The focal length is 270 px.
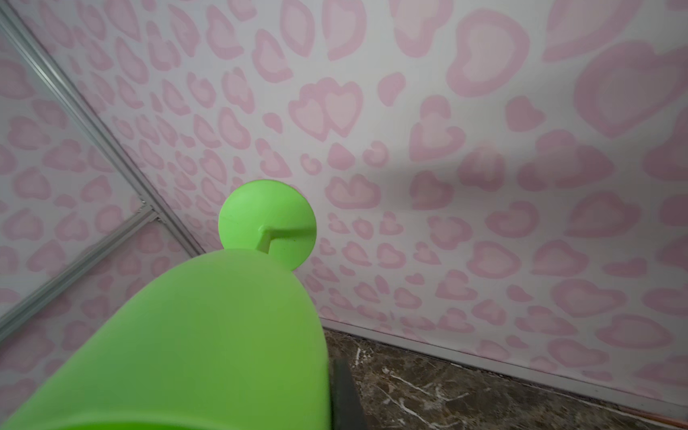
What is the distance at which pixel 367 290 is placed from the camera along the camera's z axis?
23.22 inches

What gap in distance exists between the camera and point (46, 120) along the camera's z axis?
1.800 feet

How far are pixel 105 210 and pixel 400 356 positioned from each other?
778 mm

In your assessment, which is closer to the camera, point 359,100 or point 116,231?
point 359,100

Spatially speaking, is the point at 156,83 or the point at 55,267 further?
the point at 55,267

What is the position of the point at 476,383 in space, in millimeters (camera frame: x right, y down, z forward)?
(244, 293, 512)

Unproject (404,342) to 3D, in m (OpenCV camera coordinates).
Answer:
(0.134, 0.272, 0.617)

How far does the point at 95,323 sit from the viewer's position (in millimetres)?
617

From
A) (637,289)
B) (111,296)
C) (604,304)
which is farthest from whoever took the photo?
(111,296)

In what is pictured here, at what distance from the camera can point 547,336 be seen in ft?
1.502

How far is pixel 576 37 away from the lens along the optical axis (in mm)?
246

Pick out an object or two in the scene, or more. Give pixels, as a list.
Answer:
- green wine glass [214, 333]

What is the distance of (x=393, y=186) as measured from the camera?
0.409m

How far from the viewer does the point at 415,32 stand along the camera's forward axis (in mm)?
289

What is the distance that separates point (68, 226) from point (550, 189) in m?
0.904

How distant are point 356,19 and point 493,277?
1.268ft

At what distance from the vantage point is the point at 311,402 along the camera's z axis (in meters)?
0.065

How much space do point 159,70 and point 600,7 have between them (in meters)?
0.577
